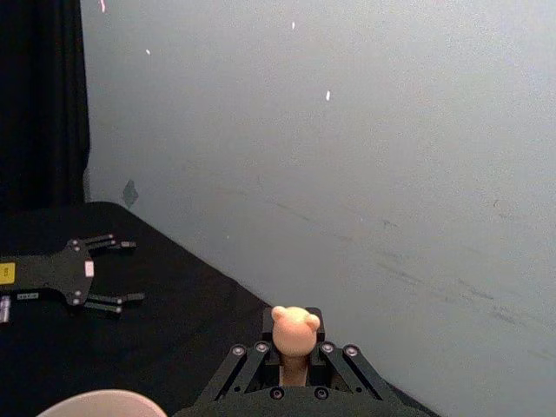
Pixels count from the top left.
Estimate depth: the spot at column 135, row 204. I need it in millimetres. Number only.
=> 834
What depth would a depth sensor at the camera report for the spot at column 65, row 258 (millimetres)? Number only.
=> 379
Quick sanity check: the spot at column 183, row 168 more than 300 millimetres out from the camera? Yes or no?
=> yes
